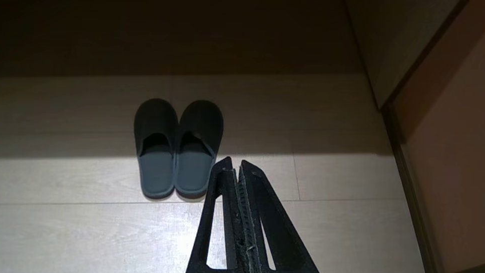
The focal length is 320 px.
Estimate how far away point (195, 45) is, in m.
0.96
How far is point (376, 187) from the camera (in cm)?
75.8
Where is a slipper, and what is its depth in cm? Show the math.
Position in the image: (155, 116)
Endpoints: (136, 148), (174, 148)
Apparent size = 174 - 136 = 38 px
Physical size ≈ 9.2 cm
Distance from the camera = focal length × physical size / apparent size = 320 × 9.2 / 38 = 77.5 cm
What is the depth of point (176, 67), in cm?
91.9
